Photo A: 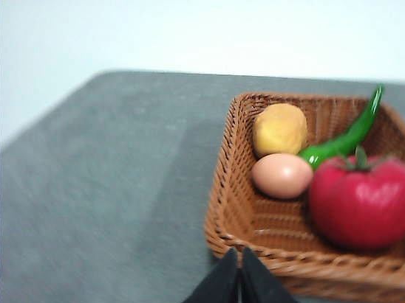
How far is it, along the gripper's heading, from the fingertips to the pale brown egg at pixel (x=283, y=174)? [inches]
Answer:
7.2
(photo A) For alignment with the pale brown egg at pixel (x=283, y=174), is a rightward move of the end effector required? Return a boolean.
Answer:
True
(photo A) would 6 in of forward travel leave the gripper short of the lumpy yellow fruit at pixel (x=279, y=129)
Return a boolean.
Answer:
True
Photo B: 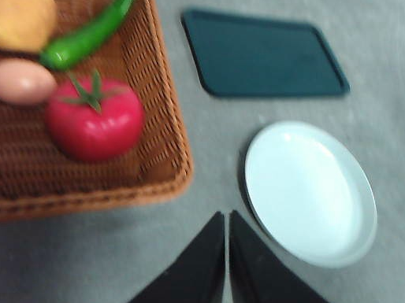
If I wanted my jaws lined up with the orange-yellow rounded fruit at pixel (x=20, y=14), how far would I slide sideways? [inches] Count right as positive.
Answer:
-7.6
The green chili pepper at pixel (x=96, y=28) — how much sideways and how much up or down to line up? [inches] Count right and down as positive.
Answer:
(-5.7, -1.7)
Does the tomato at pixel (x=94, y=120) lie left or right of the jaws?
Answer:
left
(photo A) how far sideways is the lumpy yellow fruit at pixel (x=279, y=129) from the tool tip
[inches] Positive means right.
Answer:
1.6
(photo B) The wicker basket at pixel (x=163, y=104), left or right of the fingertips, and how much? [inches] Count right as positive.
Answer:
-2.6
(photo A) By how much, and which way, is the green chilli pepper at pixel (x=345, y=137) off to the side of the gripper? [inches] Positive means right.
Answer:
4.7
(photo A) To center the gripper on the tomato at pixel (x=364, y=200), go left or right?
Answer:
right
